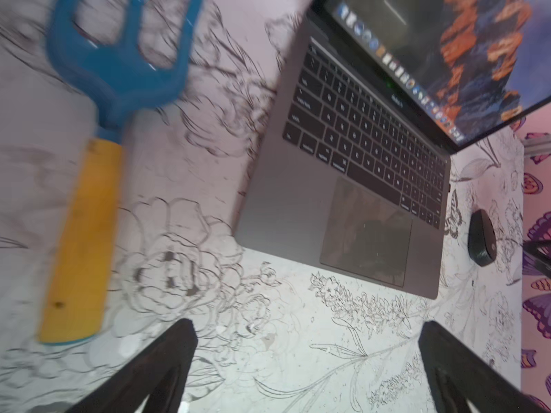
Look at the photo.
<question>The black wireless mouse seen at (x=481, y=243) is on the left or the right of the end effector?</question>
<answer>Right.</answer>
<question>Is the black wireless mouse seen at (x=481, y=243) beyond where the jaws end up after a 50 centimetres advance along their pointing direction? Yes or no?</question>
<answer>no</answer>
<question>What direction, left or right, puts the gripper in line with the yellow handle seen at (x=73, y=314)?</question>
<answer>I'd say left.</answer>
<question>distance camera the yellow handle seen at (x=73, y=314)
Round it.</question>
<answer>Around 12 centimetres.</answer>
